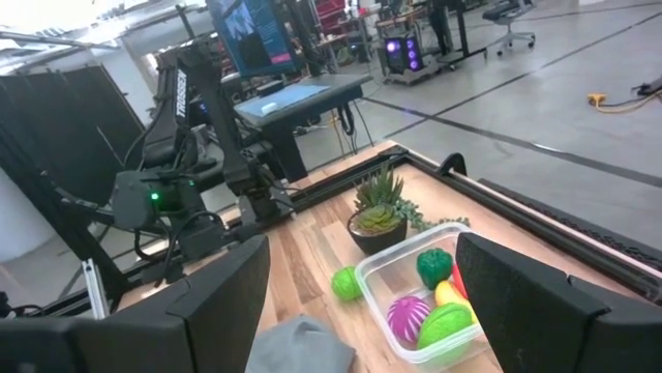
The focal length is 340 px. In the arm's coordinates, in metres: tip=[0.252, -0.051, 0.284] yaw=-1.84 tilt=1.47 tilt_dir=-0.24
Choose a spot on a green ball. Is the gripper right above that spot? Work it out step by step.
Green ball: at (343, 281)
Going straight down, the gripper lands: below the image
Error right in the image ≈ -0.071 m
Error up in the image ≈ 0.293 m
Image right, in the arm's axes = (cos(yaw), sin(yaw)) = (cos(-1.84), sin(-1.84)) = (-0.266, -0.964)
Image up, in the arm's axes = (-sin(yaw), cos(yaw)) = (0.964, -0.266)
Move = error right × image right + error up × image up = -0.071 × (-0.266, -0.964) + 0.293 × (0.964, -0.266) = (0.301, -0.009) m
Goal = tip + move = (0.252, -0.051) + (0.301, -0.009) = (0.553, -0.060) m
Length of the move = √(0.301² + (-0.009)²) = 0.301 m
Lined up (within 0.02 m)? 0.301 ≥ 0.02, so no
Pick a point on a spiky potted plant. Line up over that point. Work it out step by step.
Spiky potted plant: at (375, 226)
Going straight down, the gripper lands: below the image
Error right in the image ≈ -0.007 m
Error up in the image ≈ 0.357 m
Image right, in the arm's axes = (cos(yaw), sin(yaw)) = (cos(-1.84), sin(-1.84)) = (-0.266, -0.964)
Image up, in the arm's axes = (-sin(yaw), cos(yaw)) = (0.964, -0.266)
Move = error right × image right + error up × image up = -0.007 × (-0.266, -0.964) + 0.357 × (0.964, -0.266) = (0.346, -0.088) m
Goal = tip + move = (0.252, -0.051) + (0.346, -0.088) = (0.598, -0.139) m
Length of the move = √(0.346² + (-0.088)²) = 0.357 m
Lined up before moving (within 0.02 m)? 0.357 ≥ 0.02, so no
